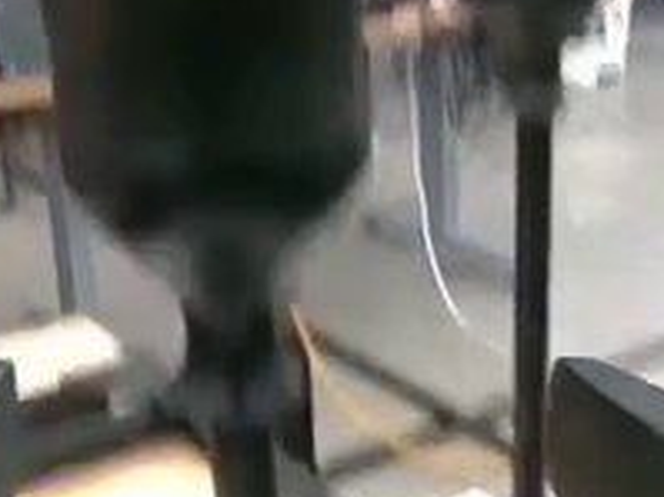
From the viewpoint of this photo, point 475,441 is 2.24 m away.
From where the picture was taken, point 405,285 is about 3.04 m away.
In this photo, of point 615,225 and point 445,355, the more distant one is point 615,225.
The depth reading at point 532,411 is 0.19 m.
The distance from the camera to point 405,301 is 2.94 m.
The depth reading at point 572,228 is 3.42 m.
